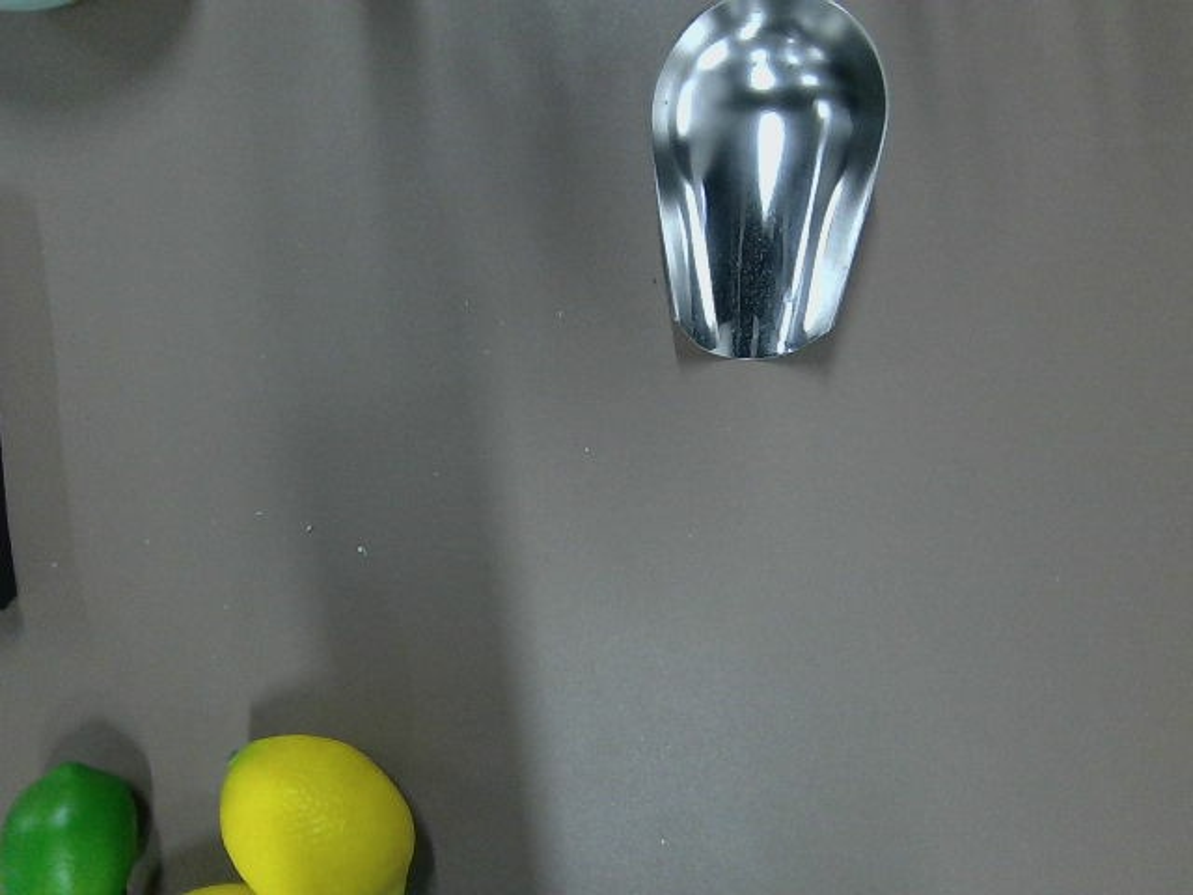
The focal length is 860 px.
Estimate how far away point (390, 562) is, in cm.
40.0
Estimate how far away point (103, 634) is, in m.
0.408
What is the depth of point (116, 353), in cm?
40.7
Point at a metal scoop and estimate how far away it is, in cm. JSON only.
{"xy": [768, 122], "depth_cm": 36.5}
